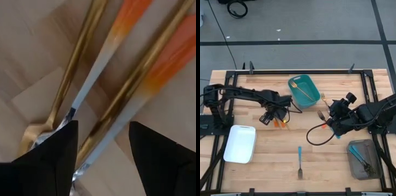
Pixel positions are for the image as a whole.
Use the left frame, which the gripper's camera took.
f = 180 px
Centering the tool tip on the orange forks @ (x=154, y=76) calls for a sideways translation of 0.03 metres right.
